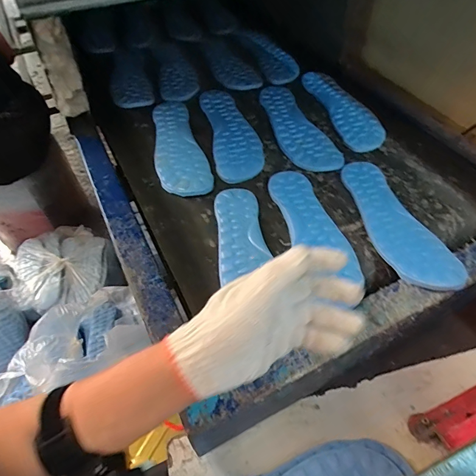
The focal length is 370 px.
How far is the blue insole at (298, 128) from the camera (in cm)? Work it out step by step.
Endpoints: (261, 90), (329, 171)
Physical span ≈ 19.4 cm
Span in the image = sqrt((329 - 261)^2 + (171 - 90)^2) = 106 px
Distance from the camera = focal length * physical span / span in the image = 370 * 19.4 / 106 = 67.7 cm
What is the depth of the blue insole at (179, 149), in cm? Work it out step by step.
Endpoints: (162, 102), (193, 196)
Physical span ≈ 16.9 cm
Span in the image = sqrt((193 - 162)^2 + (196 - 102)^2) = 99 px
Distance from the camera = focal length * physical span / span in the image = 370 * 16.9 / 99 = 63.2 cm
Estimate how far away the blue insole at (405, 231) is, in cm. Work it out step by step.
Endpoints: (342, 168), (449, 290)
Physical span ≈ 22.7 cm
Span in the image = sqrt((449 - 342)^2 + (290 - 168)^2) = 162 px
Distance from the camera = focal length * physical span / span in the image = 370 * 22.7 / 162 = 51.8 cm
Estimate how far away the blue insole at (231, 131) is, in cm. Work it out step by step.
Endpoints: (216, 89), (239, 182)
Physical span ≈ 17.4 cm
Span in the image = sqrt((239 - 216)^2 + (182 - 89)^2) = 96 px
Distance from the camera = focal length * physical span / span in the image = 370 * 17.4 / 96 = 67.1 cm
